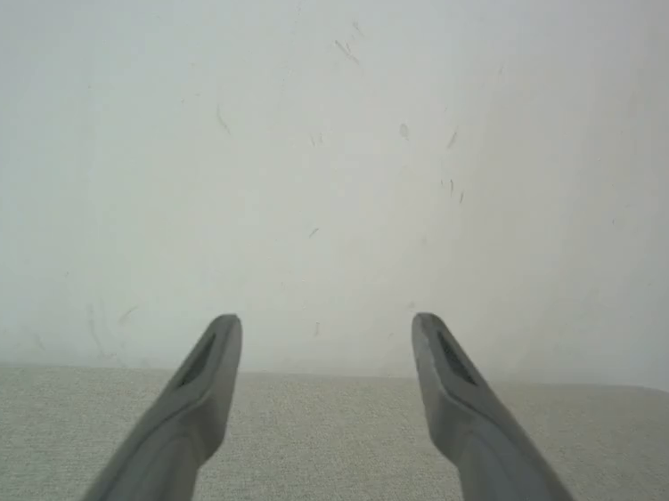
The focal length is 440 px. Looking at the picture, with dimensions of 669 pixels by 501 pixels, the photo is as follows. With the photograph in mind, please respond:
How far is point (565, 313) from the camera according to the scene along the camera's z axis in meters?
0.643

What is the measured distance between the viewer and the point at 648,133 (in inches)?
22.84

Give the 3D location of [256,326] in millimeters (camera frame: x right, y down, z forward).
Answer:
(-95, 92, 532)

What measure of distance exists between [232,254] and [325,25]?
0.858ft

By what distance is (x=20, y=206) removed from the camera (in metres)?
0.434

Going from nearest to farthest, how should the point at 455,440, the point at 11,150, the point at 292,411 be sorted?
the point at 455,440, the point at 292,411, the point at 11,150

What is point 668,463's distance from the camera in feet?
1.242

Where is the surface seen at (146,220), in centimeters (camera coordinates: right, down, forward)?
(-19.8, -3.2, 46.7)

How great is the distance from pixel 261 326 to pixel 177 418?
0.467m

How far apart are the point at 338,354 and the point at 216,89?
1.135ft

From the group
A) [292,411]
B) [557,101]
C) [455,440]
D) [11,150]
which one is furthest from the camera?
[557,101]

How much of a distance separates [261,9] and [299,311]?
32.9 cm

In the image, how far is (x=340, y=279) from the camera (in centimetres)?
54.0

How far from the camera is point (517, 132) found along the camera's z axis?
21.04 inches

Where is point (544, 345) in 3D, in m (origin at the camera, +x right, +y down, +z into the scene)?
(0.318, 0.145, 0.652)

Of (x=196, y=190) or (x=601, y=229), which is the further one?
(x=601, y=229)

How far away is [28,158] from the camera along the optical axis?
42.3 centimetres

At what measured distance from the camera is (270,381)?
39.3cm

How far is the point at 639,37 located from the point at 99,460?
0.712m

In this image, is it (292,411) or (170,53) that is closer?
(292,411)

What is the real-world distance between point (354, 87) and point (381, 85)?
0.030m

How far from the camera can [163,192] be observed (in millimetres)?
462

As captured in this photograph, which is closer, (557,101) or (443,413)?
(443,413)
